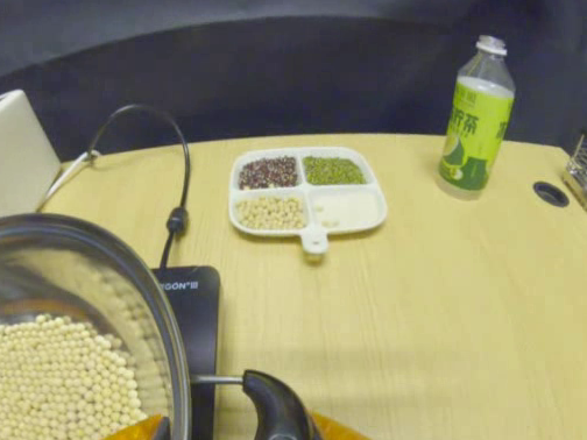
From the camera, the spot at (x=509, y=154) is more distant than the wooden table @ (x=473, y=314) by 23.0cm.
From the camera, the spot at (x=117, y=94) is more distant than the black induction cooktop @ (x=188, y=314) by 28.4cm.
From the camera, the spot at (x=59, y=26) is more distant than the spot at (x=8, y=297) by 20.9cm.
